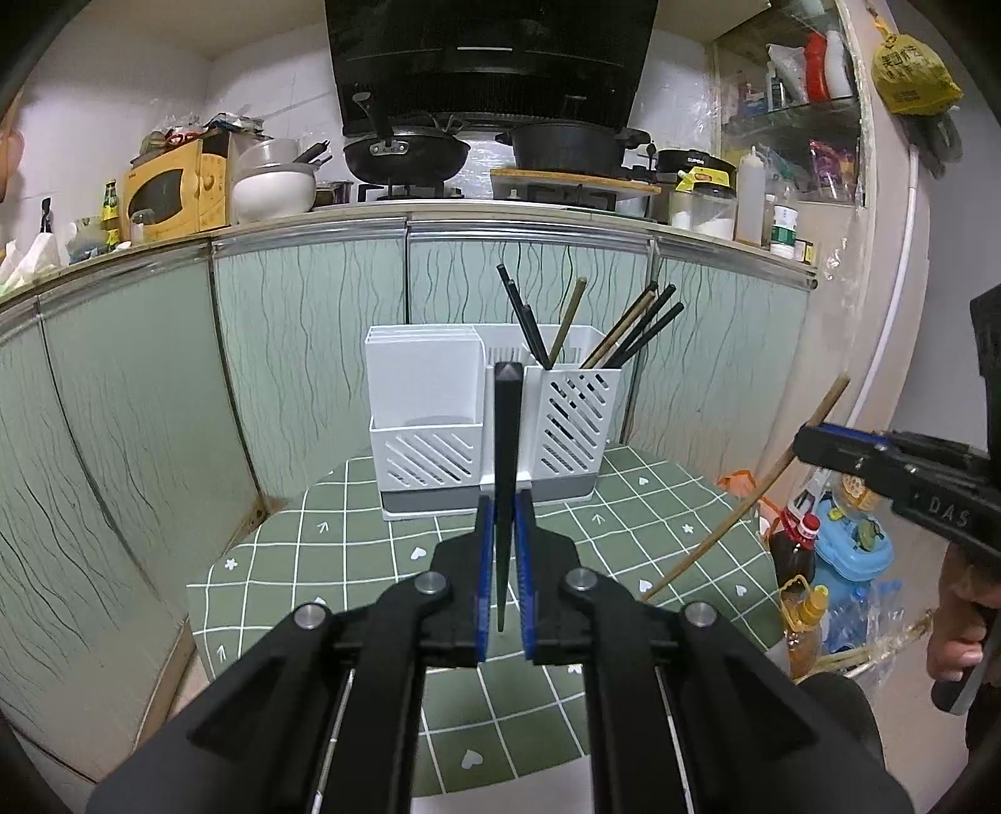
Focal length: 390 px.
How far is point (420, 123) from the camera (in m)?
0.752
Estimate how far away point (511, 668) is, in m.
0.247
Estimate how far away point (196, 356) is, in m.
0.613
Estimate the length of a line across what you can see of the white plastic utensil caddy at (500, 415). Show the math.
Real size ≈ 24.0 cm
Opposite edges: (370, 423), (613, 410)
Size in pixels = √((613 - 370)² + (423 - 410)²) = 243 px
